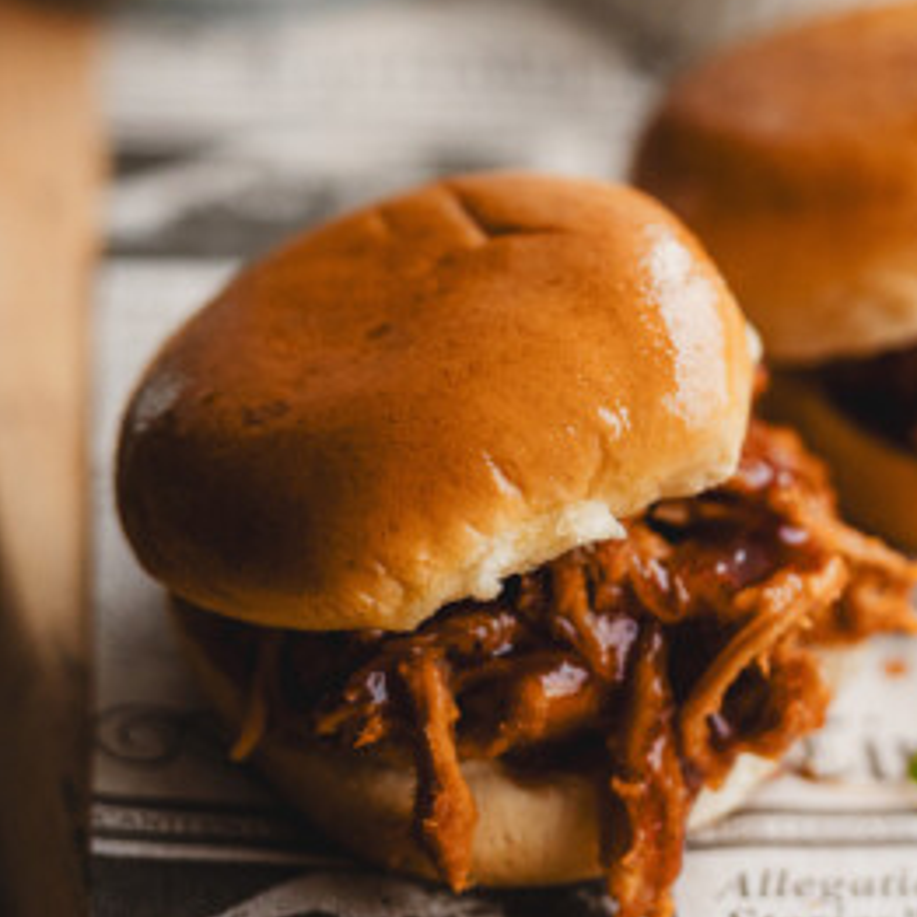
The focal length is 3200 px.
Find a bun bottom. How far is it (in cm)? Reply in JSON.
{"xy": [505, 799], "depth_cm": 38.0}
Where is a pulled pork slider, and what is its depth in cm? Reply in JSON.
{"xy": [498, 533], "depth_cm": 36.9}
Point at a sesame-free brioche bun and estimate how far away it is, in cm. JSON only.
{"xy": [435, 404], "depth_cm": 37.5}
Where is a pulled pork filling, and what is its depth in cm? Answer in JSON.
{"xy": [614, 666], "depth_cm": 38.1}
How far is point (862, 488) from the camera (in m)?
0.448
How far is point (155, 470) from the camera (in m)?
0.387
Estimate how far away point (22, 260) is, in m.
0.506
